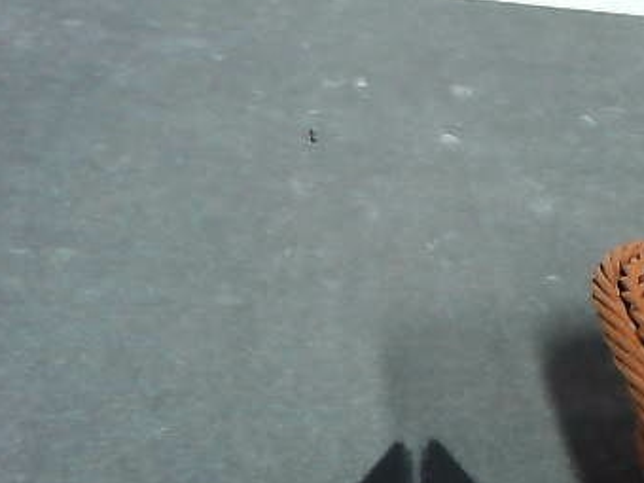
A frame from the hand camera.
- Is point 446,275 nearer the camera than point 612,59 is?
- yes
- Do you think point 269,455 or point 281,152 is closer to the camera?
- point 269,455
- Can you measure point 67,444 to point 612,59? Answer in millimeters.
- 502 mm
- Give me the range from the camera to point 518,222. Answer in millimeters.
- 421 mm
- Given 100 mm, is point 67,444 nearer the camera than that?
- no
- depth of point 29,372
Answer in millimeters.
- 310 mm
- Measure the straight-line distance from point 269,455 to point 518,222. Answer in millimeters.
- 196 mm
